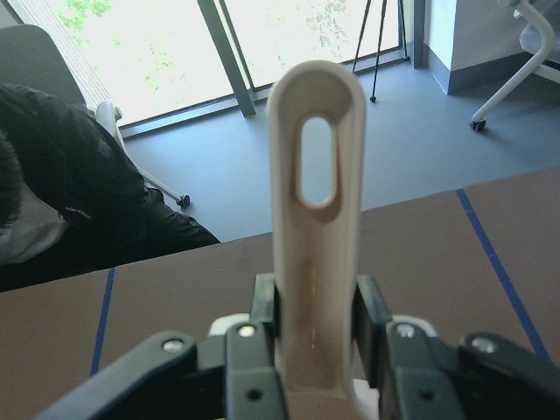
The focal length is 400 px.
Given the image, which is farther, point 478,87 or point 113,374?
point 478,87

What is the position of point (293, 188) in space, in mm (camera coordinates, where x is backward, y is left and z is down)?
(-144, -3, -7)

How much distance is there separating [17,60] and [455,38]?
1706 millimetres

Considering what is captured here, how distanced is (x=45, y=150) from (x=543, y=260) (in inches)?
32.30

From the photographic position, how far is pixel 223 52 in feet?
6.911

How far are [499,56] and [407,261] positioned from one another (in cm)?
182.2

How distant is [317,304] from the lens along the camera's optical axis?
0.157 meters

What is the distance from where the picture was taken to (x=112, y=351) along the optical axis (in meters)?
0.482

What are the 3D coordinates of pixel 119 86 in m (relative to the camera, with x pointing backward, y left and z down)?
(-2.515, 1.023, -0.762)

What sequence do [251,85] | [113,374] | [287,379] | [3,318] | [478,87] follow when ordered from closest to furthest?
[113,374], [287,379], [3,318], [478,87], [251,85]

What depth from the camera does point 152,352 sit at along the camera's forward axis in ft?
0.319

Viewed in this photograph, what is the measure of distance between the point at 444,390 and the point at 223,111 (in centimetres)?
249.8

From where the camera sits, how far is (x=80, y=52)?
228.8cm

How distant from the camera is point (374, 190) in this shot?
1741mm

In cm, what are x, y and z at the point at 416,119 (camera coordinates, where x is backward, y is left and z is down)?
(-197.7, -64.9, -43.6)

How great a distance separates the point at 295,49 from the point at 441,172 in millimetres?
1170

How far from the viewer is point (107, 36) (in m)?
2.261

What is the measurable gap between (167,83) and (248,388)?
2.622 metres

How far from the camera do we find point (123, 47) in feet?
7.578

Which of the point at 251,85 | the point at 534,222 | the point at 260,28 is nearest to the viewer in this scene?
the point at 534,222

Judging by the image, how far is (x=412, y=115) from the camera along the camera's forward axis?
6.596 ft

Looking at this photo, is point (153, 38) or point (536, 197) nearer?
point (536, 197)

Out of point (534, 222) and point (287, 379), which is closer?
point (287, 379)
